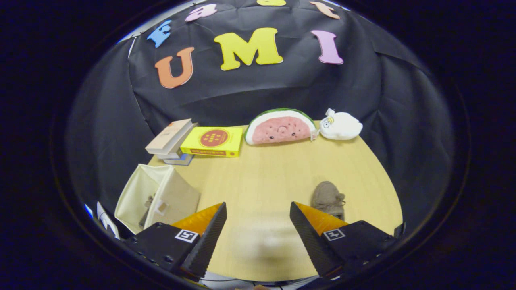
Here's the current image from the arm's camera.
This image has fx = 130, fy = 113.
(1) Moving sideways, through which edge could the white plush toy leave the frame after the shorter trip: right or left?
Solution: Right.
(2) Suppose the image were accidentally flipped left-to-right. On which side of centre would the white plush toy then be, right or left?
Solution: Left.
